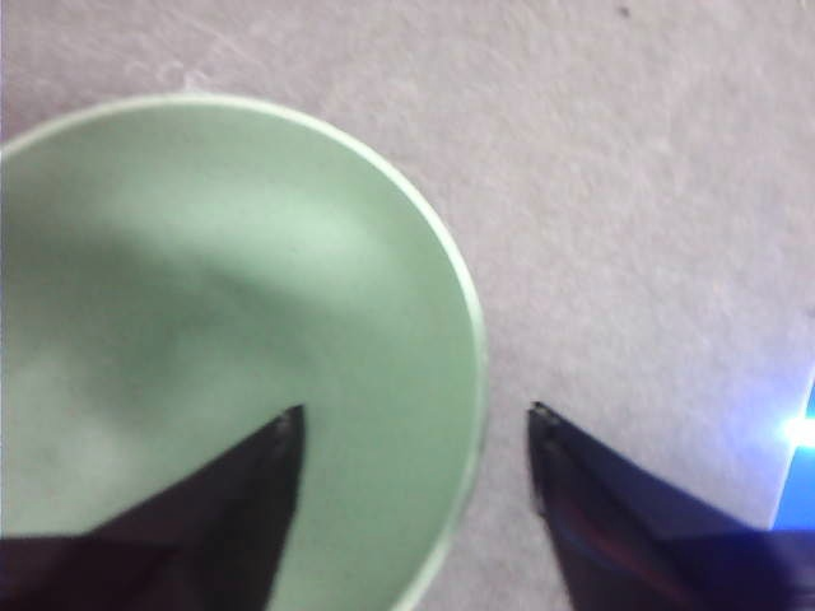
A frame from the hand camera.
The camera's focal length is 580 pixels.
the move, not forward, that aims the claw at the green bowl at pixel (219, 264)? Round it.

7 cm to the left / 1 cm up

How far into the scene is the green bowl, counting from the camera? Round it.

21 cm

